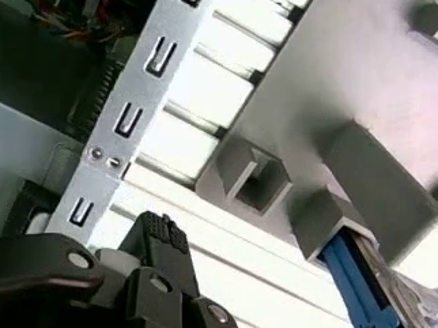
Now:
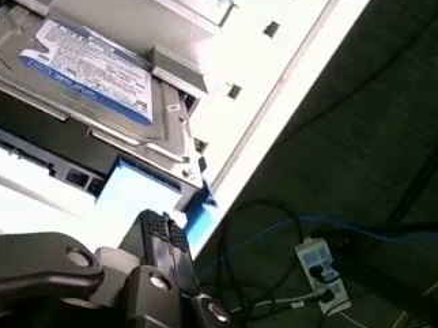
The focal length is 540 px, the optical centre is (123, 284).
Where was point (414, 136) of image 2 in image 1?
out of view
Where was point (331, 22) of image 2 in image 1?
out of view
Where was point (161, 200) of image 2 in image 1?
out of view
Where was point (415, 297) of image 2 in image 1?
out of view
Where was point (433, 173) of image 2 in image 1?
out of view
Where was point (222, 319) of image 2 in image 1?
on the gripper
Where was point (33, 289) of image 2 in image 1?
on the gripper
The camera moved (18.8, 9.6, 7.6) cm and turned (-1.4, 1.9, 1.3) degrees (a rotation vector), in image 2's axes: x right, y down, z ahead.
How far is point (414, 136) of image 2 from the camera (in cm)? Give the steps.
Match in image 1: out of view, so can't triangulate
Depth by eye ≈ 117.9 cm
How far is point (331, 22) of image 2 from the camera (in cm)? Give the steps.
Match in image 1: out of view, so can't triangulate
Depth by eye ≈ 30.6 cm
